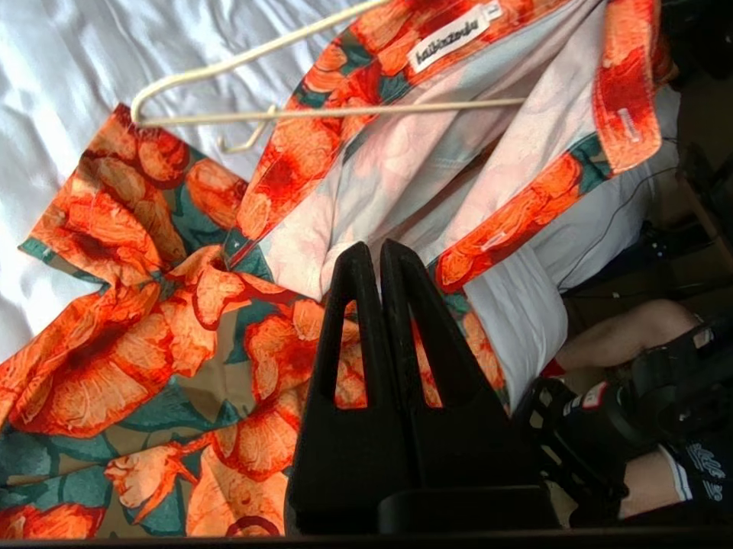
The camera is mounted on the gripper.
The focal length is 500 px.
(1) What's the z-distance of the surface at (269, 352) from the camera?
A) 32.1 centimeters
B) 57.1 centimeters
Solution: A)
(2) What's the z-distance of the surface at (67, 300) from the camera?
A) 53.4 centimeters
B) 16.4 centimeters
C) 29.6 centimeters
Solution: C)
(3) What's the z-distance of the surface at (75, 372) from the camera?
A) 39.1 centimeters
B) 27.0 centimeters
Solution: B)
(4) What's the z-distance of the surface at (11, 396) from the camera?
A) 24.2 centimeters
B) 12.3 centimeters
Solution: A)
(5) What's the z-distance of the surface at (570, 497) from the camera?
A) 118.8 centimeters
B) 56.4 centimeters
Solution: B)
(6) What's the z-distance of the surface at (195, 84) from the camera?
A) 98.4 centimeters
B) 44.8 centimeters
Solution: B)
